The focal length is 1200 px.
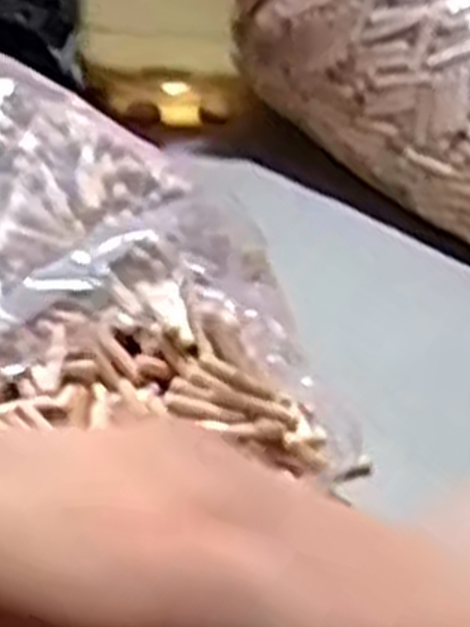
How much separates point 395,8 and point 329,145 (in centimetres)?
8.1

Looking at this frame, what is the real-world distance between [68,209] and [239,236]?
6.7cm

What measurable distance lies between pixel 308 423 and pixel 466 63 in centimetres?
25.0

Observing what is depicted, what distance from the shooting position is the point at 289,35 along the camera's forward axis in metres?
0.650

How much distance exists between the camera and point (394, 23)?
0.621m

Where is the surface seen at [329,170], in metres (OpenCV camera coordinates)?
(0.053, -0.080, 0.681)

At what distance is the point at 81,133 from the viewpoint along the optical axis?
486 mm

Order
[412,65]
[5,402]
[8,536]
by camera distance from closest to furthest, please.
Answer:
1. [8,536]
2. [5,402]
3. [412,65]

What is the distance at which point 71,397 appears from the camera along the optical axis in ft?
1.402

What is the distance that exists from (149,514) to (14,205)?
30.9 cm

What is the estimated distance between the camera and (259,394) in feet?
1.438

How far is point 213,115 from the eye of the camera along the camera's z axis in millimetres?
739

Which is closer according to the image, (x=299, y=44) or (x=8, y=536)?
(x=8, y=536)

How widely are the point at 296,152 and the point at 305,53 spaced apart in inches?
3.03

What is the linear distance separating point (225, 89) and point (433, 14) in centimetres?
17.2

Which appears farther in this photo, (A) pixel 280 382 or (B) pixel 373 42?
(B) pixel 373 42

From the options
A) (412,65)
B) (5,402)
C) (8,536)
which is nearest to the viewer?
(8,536)

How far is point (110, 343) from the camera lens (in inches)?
17.34

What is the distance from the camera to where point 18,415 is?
417mm

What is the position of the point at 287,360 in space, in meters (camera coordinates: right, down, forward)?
(0.020, 0.018, 0.449)

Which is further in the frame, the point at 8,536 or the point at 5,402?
the point at 5,402

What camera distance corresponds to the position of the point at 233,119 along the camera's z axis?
0.736 meters

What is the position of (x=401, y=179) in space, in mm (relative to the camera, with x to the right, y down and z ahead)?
(87, -69, 626)
